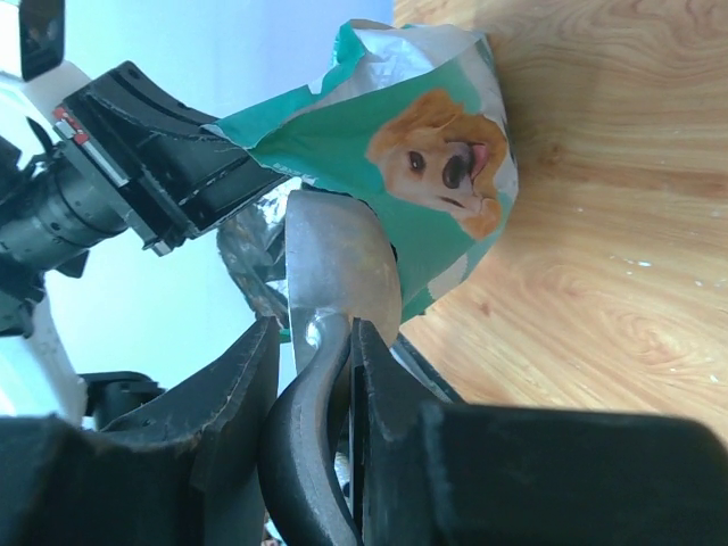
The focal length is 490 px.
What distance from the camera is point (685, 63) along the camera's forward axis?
0.301m

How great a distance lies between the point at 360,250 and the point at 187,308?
744 millimetres

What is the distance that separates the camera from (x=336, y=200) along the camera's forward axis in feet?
0.624

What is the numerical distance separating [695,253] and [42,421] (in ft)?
1.124

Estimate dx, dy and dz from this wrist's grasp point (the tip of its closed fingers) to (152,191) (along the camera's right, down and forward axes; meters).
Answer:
(-0.103, -0.064, 0.122)

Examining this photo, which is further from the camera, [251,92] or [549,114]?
[251,92]

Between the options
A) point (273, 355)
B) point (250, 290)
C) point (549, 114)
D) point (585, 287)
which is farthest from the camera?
point (549, 114)

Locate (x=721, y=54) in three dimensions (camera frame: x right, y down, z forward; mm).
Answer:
(196, -121, 281)

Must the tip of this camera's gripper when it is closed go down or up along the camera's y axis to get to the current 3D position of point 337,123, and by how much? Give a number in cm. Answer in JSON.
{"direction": "up", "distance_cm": 10.1}

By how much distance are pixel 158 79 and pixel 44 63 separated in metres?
0.543

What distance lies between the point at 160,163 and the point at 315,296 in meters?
0.163

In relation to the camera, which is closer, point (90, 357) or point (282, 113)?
point (282, 113)

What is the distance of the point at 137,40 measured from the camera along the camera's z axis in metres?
0.705

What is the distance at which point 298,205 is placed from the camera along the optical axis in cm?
17.9

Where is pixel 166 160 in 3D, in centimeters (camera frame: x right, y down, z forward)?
(-11.3, -6.4, 27.0)

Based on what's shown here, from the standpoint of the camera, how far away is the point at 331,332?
0.138 m

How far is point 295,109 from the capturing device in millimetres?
267

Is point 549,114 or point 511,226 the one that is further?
point 511,226

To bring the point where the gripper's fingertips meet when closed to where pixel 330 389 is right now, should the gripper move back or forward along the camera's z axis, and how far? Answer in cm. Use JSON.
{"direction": "back", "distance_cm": 3.8}

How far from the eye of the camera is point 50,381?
1.329 feet

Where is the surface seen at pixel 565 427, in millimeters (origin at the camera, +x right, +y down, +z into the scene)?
(14, 10, 34)

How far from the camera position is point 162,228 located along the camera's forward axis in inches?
10.91

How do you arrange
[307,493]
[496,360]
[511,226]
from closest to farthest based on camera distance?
[307,493]
[511,226]
[496,360]

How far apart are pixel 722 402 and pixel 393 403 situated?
11.25 inches

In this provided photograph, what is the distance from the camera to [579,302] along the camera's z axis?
15.32 inches

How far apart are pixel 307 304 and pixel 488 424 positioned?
0.416 feet

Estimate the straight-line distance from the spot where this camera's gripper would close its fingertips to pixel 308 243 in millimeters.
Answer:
34
